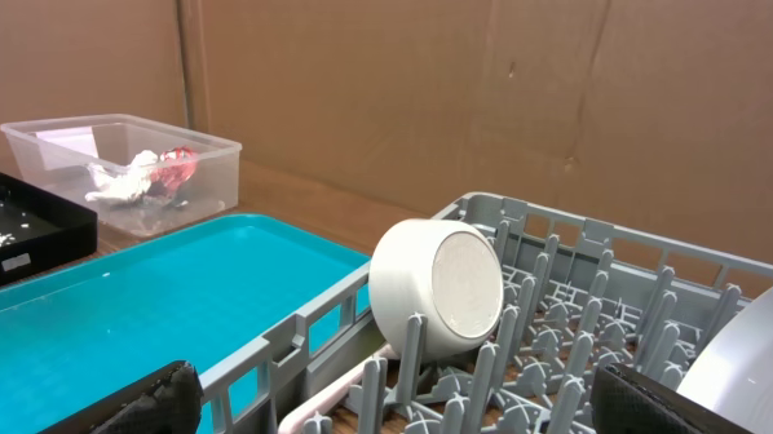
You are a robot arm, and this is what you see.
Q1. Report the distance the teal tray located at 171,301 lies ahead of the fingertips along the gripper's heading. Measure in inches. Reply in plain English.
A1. I'd say 11.0 in.

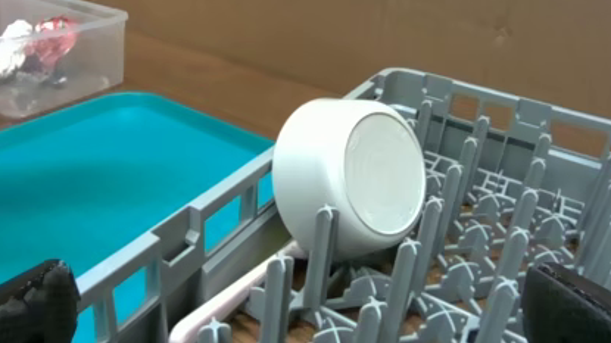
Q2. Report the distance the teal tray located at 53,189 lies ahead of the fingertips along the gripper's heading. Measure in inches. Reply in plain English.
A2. I'd say 11.2 in.

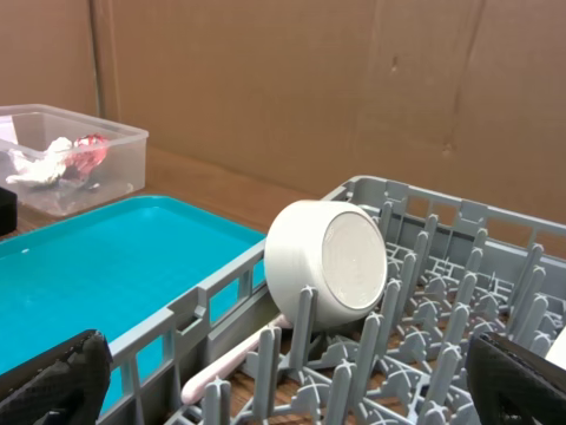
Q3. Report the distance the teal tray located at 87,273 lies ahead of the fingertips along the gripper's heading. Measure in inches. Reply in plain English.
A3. I'd say 11.2 in.

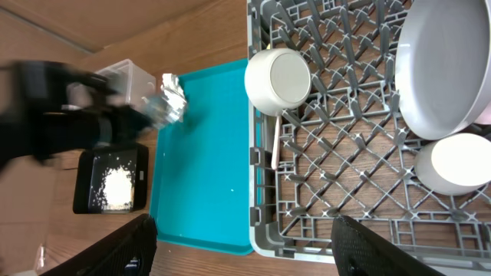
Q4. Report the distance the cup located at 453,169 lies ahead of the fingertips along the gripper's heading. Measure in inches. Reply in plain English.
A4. I'd say 6.2 in.

